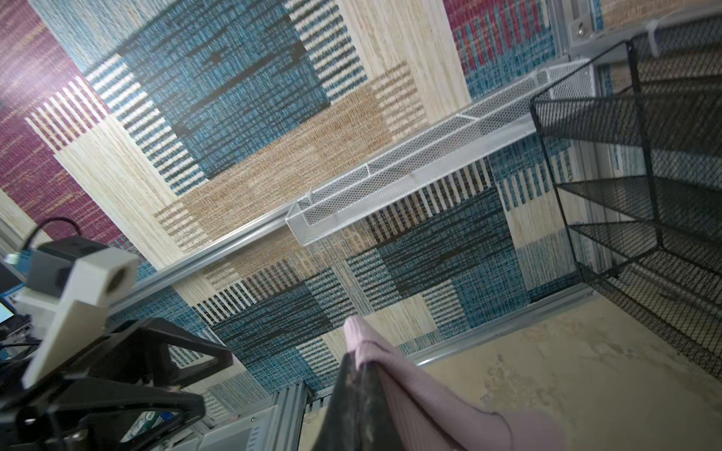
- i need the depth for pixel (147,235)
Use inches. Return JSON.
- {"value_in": 19.6}
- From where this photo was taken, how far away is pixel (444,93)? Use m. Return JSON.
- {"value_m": 0.417}
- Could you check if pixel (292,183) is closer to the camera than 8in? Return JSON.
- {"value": false}
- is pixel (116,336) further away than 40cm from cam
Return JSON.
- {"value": false}
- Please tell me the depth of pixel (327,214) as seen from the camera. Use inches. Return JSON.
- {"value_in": 16.1}
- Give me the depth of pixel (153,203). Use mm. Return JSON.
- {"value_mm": 474}
